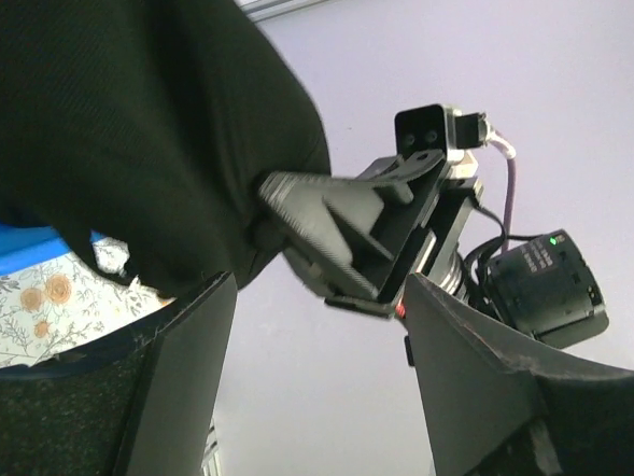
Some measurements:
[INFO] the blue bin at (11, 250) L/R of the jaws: Left.
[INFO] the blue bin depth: 37.0 cm.
